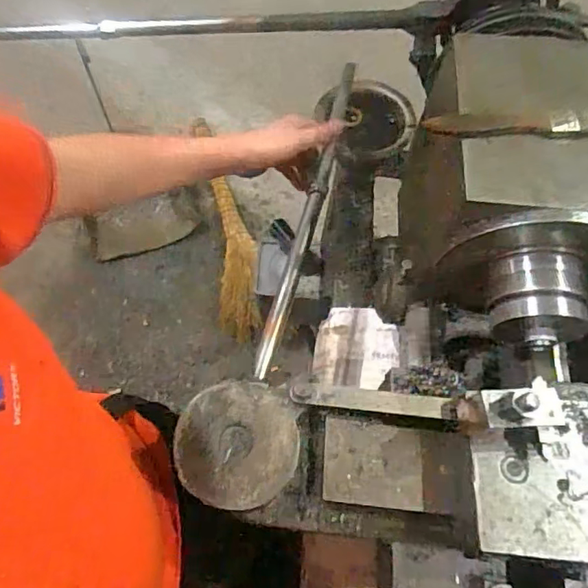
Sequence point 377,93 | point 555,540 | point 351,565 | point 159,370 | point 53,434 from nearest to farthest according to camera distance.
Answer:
point 53,434 < point 555,540 < point 351,565 < point 377,93 < point 159,370

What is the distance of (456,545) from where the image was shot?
0.433 meters

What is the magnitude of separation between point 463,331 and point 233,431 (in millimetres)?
262

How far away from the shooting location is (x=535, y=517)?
1.314 feet

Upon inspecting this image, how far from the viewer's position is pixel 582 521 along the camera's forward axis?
401 millimetres

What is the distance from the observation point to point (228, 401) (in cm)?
44.9

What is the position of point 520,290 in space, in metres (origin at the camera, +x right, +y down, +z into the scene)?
(0.169, -0.003, 0.420)

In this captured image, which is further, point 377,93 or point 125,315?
point 125,315

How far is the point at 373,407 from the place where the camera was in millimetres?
448

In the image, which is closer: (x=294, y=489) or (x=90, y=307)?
(x=294, y=489)

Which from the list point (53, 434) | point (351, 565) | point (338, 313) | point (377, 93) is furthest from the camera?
point (377, 93)

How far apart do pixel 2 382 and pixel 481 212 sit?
34.2cm

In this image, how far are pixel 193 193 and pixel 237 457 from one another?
49.64 inches

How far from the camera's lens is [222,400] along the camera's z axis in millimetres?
450

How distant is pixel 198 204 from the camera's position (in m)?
1.597

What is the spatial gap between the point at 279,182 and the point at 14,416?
4.613 ft

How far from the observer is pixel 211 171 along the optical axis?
1.870 feet

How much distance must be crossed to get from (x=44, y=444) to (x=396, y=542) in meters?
0.292

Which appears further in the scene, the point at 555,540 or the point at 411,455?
the point at 411,455

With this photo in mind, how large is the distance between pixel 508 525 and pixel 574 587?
0.299 feet

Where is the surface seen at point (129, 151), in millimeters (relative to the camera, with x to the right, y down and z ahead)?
(-151, -131, 475)

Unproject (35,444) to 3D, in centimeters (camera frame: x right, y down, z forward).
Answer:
(-13.4, 7.8, 26.9)

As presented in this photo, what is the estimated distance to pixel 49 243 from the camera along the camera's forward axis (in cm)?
143.8
